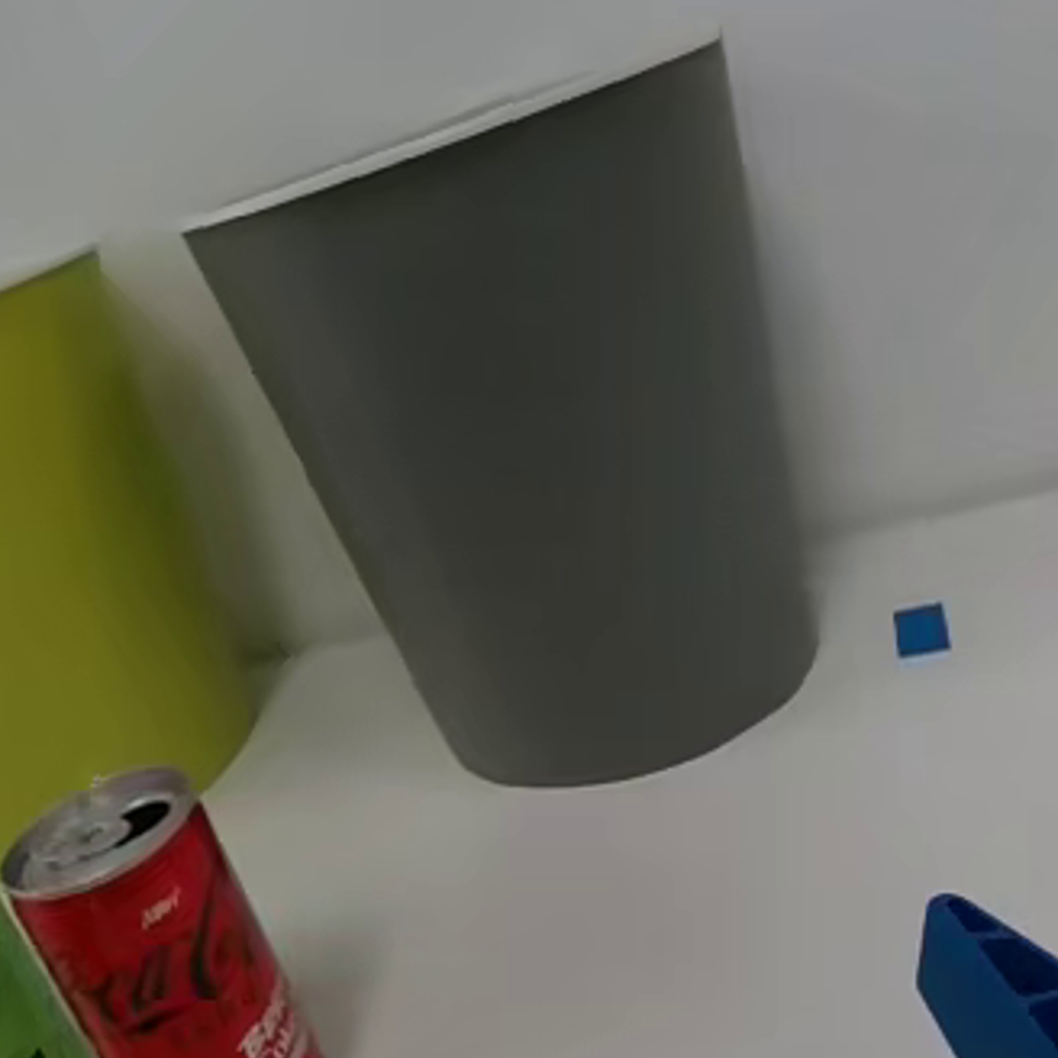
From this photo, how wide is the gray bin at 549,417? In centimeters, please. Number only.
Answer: 16.1
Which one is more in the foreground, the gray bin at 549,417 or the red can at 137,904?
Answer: red can
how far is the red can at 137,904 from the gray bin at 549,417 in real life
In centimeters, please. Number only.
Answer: 19.5
